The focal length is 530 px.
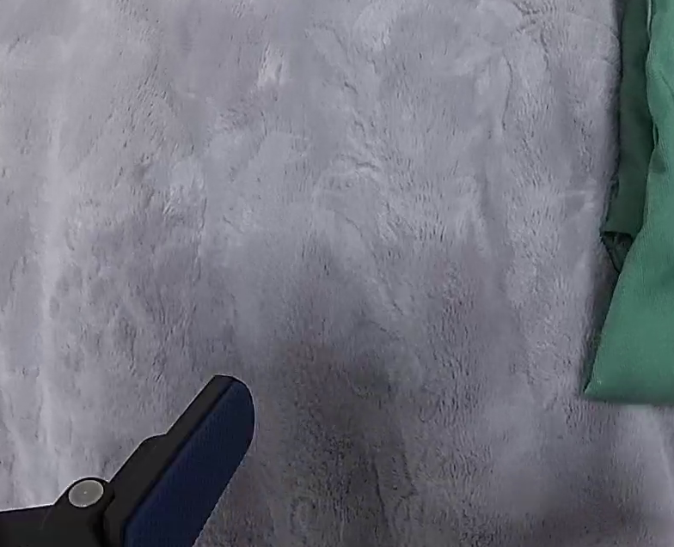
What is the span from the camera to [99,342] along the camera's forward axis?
0.144 metres

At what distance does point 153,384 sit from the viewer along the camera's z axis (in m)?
0.143

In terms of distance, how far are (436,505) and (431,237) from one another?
2.89 inches

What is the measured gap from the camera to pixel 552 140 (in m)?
0.137

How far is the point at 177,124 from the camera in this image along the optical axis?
150mm

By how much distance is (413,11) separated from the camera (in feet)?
0.470

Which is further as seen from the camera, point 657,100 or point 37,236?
point 37,236

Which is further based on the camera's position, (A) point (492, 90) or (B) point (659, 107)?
(A) point (492, 90)

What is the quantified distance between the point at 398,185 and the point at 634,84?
76 millimetres

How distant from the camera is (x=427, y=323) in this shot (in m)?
0.138

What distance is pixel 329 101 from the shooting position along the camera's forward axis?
0.478 feet

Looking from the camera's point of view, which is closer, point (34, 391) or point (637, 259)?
point (637, 259)

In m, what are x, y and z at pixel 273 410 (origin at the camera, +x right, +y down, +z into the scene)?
(-0.018, 0.037, 0.141)

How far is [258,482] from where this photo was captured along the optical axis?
13.9cm

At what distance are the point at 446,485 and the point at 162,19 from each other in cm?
16.5

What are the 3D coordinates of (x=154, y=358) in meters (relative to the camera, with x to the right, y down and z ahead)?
(-0.052, 0.024, 0.143)

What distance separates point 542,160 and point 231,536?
0.455 feet

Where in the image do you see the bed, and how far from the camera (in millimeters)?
(260, 54), 150 millimeters
